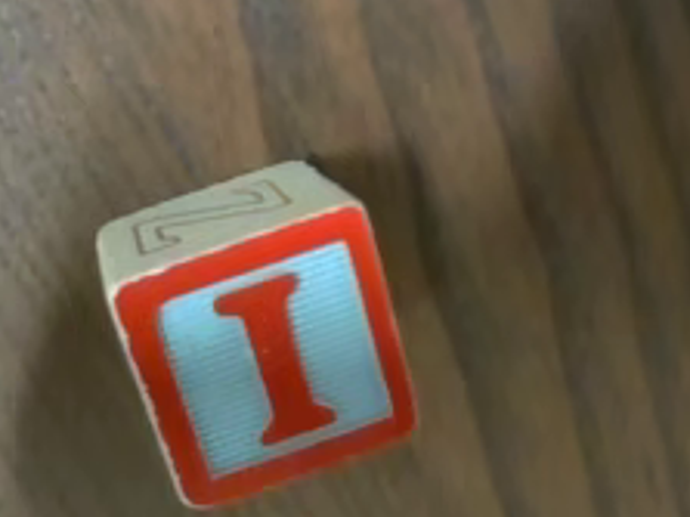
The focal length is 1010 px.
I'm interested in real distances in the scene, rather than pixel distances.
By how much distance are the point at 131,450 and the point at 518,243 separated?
6.5 cm

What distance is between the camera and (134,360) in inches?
4.33

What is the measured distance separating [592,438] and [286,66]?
7.8 cm

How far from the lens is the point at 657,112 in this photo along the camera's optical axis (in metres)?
0.155

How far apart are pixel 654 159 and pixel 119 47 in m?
0.080

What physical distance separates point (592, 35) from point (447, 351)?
49 mm

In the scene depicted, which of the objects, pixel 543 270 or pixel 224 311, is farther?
pixel 543 270

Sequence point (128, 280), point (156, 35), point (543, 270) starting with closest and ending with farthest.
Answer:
point (128, 280) → point (156, 35) → point (543, 270)

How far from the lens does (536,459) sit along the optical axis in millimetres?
164

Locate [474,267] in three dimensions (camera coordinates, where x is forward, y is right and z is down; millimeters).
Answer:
(153, 19, 2)

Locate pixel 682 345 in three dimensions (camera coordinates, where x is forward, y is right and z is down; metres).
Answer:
(0.166, 0.053, 0.014)

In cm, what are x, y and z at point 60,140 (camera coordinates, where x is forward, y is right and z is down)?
(13.2, -3.8, -1.6)

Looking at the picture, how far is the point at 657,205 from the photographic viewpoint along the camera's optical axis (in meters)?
0.159

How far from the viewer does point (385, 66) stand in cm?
14.2

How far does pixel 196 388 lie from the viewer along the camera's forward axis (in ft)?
0.369

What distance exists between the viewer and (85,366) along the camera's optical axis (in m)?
0.140

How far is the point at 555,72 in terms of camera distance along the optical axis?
0.149m

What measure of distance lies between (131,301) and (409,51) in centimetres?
5.7

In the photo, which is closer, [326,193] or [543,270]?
[326,193]

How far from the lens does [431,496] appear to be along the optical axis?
16.1cm

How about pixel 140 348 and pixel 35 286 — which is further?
pixel 35 286

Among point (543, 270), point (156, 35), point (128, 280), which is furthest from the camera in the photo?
point (543, 270)

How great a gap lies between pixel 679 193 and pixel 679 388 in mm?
32
